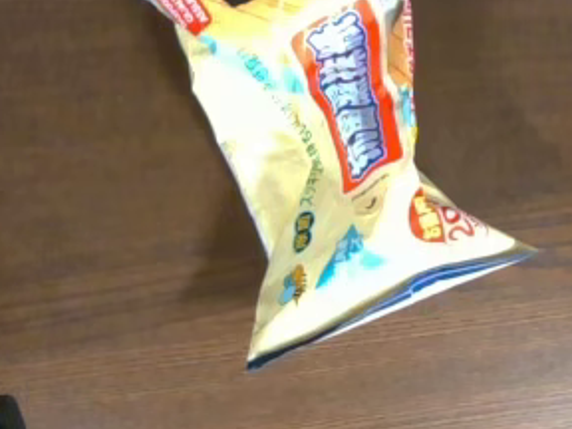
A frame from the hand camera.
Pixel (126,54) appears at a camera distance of 13 in.
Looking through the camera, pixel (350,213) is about 10 in away.
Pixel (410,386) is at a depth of 13 in.
